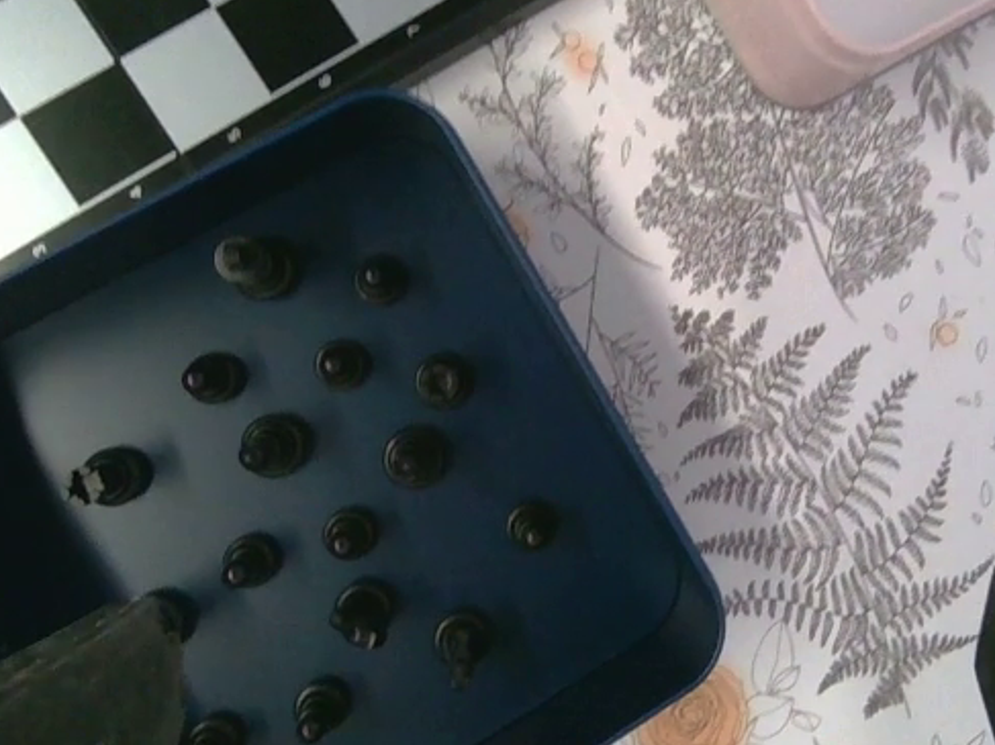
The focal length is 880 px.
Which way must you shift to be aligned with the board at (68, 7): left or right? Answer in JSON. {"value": "left"}
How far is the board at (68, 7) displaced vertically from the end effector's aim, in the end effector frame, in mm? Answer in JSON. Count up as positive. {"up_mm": 48}
